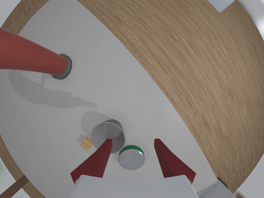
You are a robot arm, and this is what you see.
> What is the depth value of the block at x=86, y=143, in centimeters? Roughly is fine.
30 centimeters, roughly.
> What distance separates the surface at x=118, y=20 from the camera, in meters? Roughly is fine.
It's roughly 1.13 meters from the lens.
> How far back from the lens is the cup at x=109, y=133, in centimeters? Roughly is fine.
It's about 33 centimeters away.
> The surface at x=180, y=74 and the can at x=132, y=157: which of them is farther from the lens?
Farther: the surface at x=180, y=74
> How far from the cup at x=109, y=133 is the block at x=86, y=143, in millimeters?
Straight line: 81 millimeters.
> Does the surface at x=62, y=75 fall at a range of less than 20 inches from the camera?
Yes
